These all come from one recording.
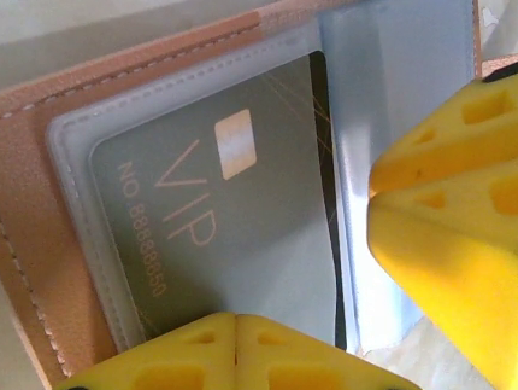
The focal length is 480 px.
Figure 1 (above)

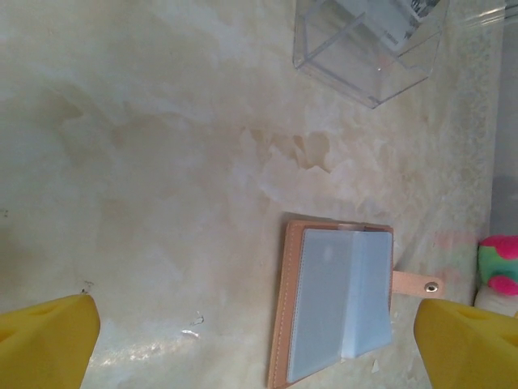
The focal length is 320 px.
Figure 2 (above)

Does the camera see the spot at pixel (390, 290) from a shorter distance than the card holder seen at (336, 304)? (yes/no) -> no
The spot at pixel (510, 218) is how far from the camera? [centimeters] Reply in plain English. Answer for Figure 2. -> The depth is 64 cm.
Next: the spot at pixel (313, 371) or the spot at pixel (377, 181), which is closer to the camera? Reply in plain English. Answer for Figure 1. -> It looks like the spot at pixel (313, 371) is nearer.
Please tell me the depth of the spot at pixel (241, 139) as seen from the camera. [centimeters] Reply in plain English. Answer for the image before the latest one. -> Roughly 9 cm.
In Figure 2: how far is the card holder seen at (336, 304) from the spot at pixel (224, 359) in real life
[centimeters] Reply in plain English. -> Approximately 9 cm.
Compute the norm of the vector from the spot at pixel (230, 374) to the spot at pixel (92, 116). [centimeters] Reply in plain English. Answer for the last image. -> It's about 14 cm.
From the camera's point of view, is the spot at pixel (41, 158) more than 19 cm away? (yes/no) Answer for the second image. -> no
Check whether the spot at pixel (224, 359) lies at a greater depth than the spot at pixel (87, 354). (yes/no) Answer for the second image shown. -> yes
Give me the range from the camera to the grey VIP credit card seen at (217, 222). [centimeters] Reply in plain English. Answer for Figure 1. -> That's 9 cm.
